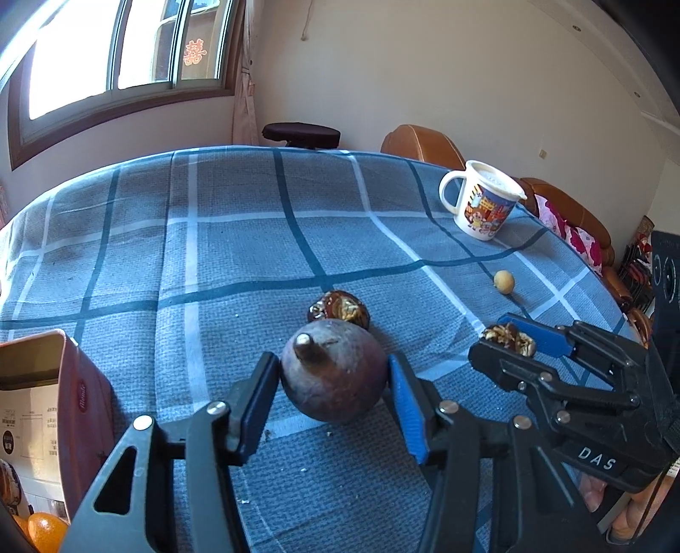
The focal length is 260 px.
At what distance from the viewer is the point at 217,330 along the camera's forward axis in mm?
155

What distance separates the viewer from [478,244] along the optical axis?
0.332m

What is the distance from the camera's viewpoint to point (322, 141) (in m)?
1.679

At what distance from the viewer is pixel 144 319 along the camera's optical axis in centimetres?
14.8

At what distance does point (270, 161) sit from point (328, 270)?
0.165m

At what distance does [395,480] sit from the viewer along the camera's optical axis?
4.22 inches

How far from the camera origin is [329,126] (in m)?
2.006

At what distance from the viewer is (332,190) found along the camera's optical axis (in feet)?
0.998

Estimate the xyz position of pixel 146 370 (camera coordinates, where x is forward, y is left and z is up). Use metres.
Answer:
(0.124, 0.114, -0.048)

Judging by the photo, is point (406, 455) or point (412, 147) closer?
point (406, 455)

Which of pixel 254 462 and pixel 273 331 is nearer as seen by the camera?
pixel 254 462

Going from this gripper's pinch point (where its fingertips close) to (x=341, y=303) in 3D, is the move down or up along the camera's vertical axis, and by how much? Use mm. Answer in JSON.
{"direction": "up", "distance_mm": 27}

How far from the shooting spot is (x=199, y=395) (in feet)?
0.396

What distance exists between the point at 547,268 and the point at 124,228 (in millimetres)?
539

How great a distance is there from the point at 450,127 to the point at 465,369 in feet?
8.080

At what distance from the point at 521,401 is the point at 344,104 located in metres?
2.422

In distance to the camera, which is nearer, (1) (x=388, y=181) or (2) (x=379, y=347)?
(2) (x=379, y=347)

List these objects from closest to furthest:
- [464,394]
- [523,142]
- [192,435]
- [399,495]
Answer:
[192,435] < [399,495] < [464,394] < [523,142]

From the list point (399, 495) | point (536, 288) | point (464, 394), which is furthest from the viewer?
point (536, 288)

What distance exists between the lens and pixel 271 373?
0.104 metres

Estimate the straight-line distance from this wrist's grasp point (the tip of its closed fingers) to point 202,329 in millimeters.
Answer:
87

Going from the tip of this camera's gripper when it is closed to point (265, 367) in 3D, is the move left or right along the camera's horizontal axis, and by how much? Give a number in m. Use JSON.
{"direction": "left", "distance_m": 0.028}

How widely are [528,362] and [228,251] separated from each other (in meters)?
0.229

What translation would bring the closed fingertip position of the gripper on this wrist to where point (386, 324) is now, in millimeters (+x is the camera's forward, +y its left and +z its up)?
(57, -40, 10)

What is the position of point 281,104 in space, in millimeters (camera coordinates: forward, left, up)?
(1883, 459, 1691)

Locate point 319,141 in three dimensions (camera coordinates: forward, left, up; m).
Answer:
(1.674, 0.094, 1.096)

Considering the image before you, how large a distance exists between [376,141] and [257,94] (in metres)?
1.198
